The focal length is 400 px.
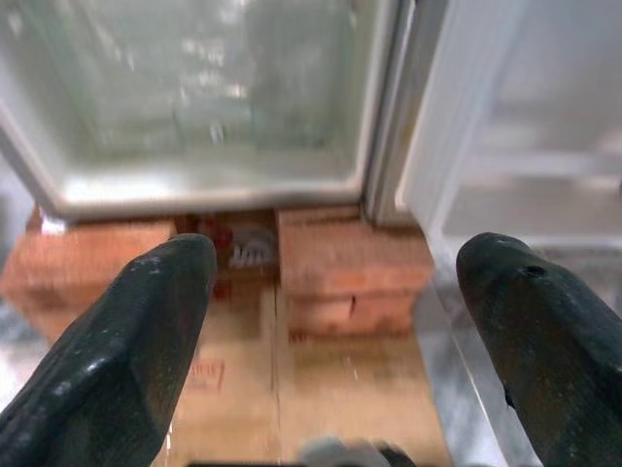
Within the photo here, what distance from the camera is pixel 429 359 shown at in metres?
0.661

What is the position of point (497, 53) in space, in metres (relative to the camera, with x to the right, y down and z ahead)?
(0.136, -0.134, 0.293)

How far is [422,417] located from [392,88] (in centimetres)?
47.9

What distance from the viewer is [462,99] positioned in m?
0.336

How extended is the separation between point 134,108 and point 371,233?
363mm

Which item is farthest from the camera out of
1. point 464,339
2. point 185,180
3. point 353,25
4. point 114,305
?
point 464,339

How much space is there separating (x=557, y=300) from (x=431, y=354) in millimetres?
649

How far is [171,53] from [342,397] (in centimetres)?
53.7

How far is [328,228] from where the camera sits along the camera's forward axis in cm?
56.3

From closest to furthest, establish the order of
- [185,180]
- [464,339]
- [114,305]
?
1. [114,305]
2. [185,180]
3. [464,339]

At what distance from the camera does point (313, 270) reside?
0.521 meters

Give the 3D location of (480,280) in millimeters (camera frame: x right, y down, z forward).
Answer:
(37, 10, 88)

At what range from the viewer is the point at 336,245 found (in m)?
0.546

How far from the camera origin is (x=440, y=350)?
0.672 meters

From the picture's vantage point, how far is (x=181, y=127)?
1.828 ft

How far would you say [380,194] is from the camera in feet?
1.628

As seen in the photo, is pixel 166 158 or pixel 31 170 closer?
pixel 31 170

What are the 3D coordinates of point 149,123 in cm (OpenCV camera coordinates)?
(-22.8, -15.3, 54.6)

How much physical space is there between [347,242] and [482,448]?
0.362 metres

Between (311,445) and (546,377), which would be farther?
(311,445)

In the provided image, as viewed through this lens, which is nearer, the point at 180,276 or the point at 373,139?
the point at 180,276

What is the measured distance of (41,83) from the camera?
18.36 inches

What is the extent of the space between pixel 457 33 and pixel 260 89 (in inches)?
11.00
